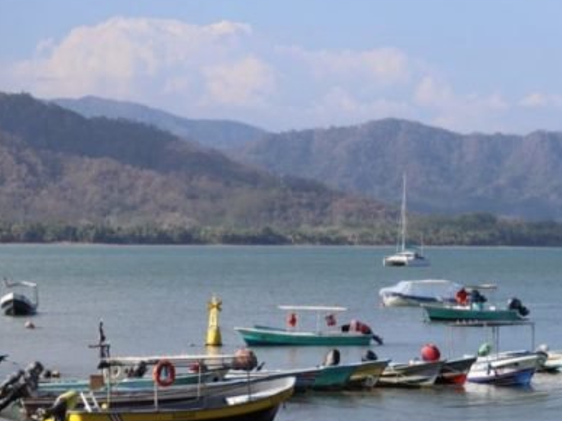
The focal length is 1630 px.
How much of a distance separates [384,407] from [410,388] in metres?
5.29

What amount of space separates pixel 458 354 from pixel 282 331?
856 centimetres

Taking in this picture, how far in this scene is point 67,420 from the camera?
4240 cm

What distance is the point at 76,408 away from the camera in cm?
4250

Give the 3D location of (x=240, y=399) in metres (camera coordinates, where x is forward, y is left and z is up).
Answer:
(43.85, 1.09, -5.10)

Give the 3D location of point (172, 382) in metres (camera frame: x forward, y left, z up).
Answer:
(43.33, 2.89, -4.57)

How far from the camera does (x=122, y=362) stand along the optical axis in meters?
45.3

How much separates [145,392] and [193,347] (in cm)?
3337

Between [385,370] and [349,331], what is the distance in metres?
23.0

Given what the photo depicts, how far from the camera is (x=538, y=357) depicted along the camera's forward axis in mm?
60366

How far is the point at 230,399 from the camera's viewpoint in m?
43.9

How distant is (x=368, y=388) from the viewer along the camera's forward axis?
54.7 meters

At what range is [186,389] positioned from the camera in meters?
43.6

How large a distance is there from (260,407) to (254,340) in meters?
30.1

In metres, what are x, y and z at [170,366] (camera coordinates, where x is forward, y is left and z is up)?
(43.31, 2.93, -4.15)

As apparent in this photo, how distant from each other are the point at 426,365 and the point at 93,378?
51.8 feet

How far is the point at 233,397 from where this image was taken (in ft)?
145

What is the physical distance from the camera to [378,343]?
2956 inches
